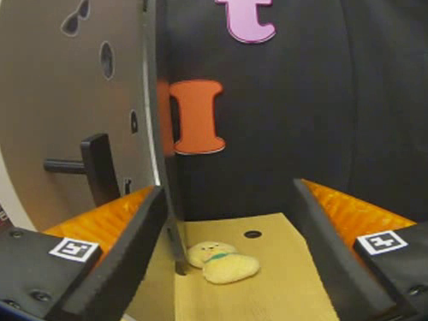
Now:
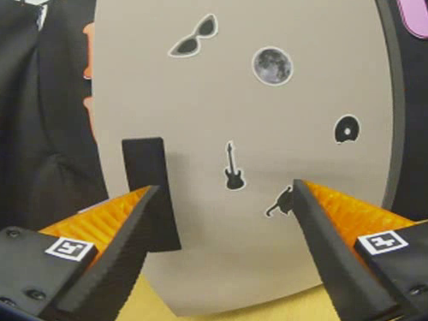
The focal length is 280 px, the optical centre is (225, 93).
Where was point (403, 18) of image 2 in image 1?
[228, 23]
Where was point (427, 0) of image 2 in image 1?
[259, 6]
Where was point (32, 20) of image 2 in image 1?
out of view
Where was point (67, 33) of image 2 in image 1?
out of view
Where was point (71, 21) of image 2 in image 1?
out of view
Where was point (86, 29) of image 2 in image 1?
out of view
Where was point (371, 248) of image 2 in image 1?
on the gripper
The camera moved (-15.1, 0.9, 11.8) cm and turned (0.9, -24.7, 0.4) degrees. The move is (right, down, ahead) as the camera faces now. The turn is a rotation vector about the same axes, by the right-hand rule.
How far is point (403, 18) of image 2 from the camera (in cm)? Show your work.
Match in image 1: (228, 23)
Lens distortion: too large to triangulate
Depth by eye ≈ 67.9 cm
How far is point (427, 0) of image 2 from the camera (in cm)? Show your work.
Match in image 1: (259, 6)
Lens distortion: too large to triangulate
Depth by eye ≈ 65.9 cm
